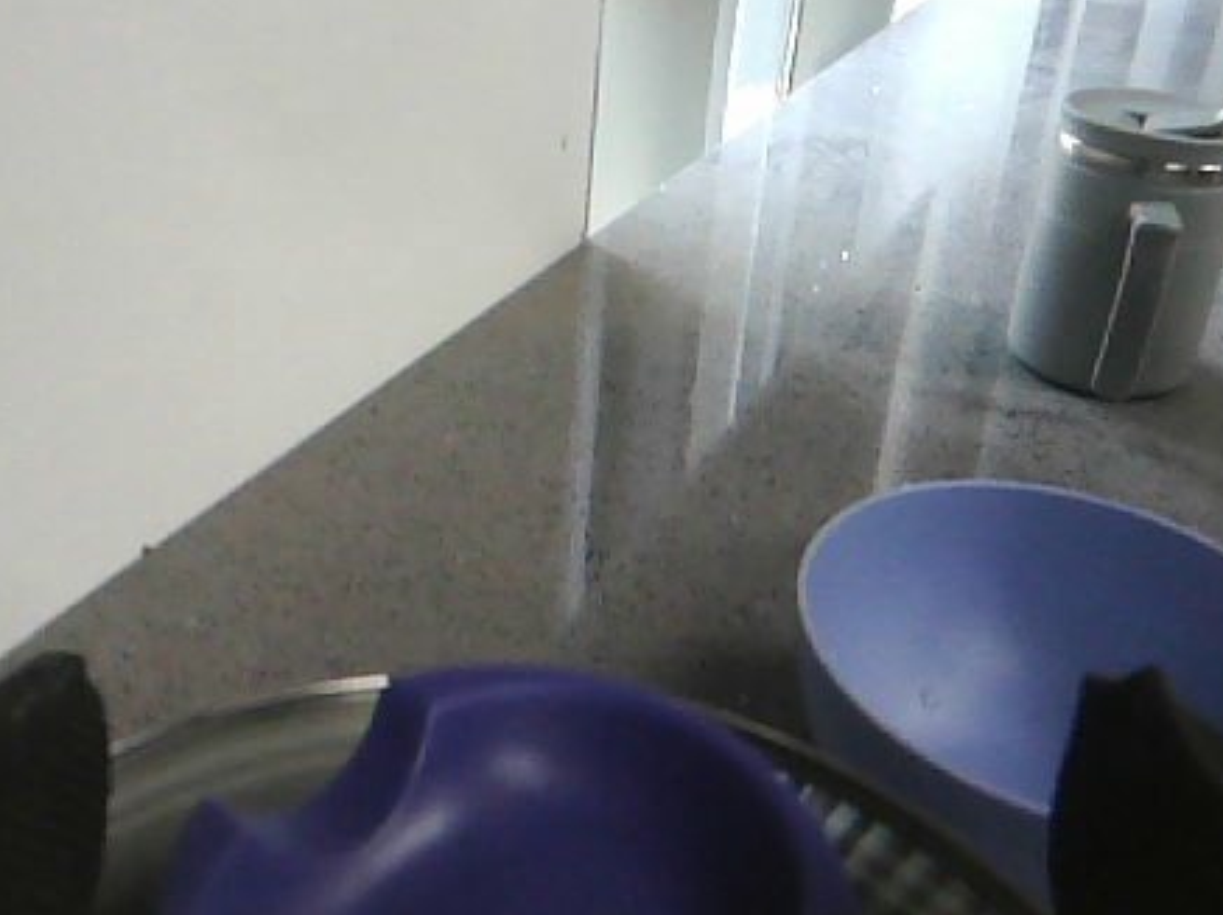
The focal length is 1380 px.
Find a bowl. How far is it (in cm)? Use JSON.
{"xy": [552, 885], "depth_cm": 13.0}
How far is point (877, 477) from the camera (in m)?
0.565
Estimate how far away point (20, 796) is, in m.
0.093
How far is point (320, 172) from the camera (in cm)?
51.4
